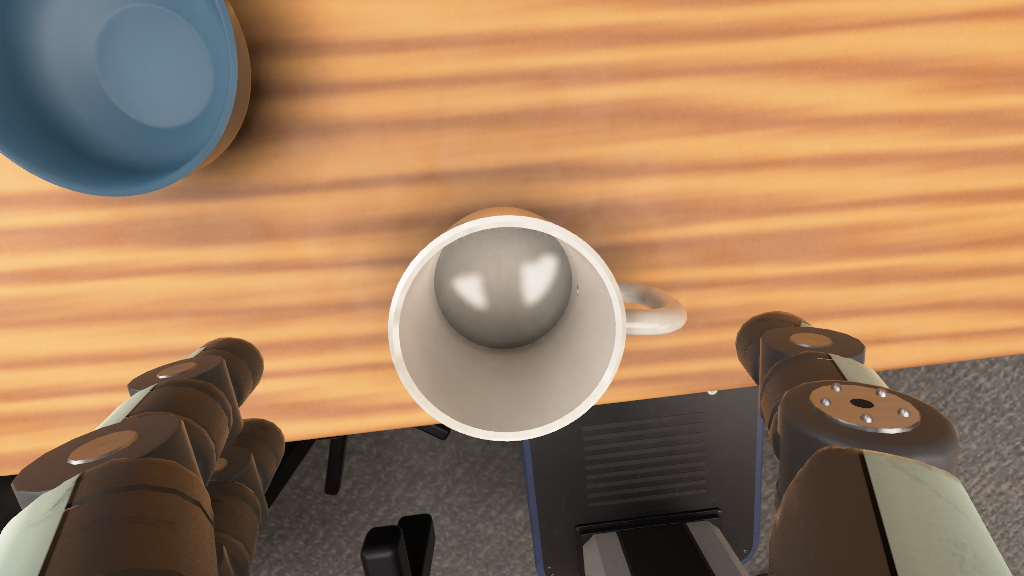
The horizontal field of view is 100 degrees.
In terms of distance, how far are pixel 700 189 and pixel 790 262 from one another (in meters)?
0.07

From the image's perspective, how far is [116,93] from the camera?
214 millimetres

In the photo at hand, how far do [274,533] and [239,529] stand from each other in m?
1.36

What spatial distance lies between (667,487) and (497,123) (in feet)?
2.90

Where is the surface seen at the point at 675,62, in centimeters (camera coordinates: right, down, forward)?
(8.5, -11.8, 22.7)

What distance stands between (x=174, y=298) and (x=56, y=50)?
126mm

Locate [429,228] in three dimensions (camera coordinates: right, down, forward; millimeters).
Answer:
(-46, -33, 243)

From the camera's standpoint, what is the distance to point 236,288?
0.25 meters

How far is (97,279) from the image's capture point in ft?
0.79

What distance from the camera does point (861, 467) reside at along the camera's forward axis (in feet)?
0.23

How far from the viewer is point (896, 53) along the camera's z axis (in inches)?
9.09

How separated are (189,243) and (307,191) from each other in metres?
0.07

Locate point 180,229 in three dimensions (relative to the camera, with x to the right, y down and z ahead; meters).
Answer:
(-0.181, -0.032, 0.237)

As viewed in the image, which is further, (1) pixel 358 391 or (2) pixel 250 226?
(1) pixel 358 391

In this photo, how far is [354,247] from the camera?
0.799 ft

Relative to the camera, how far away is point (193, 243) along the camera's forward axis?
23.9cm

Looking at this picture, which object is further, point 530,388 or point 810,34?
point 810,34

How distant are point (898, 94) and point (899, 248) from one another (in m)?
0.09

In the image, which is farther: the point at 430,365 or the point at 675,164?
the point at 675,164

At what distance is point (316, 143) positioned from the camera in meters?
0.23

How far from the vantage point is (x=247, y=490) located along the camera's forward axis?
120 mm

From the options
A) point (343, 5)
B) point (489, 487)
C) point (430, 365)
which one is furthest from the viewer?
point (489, 487)

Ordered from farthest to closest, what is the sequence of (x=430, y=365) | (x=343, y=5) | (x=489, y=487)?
1. (x=489, y=487)
2. (x=343, y=5)
3. (x=430, y=365)
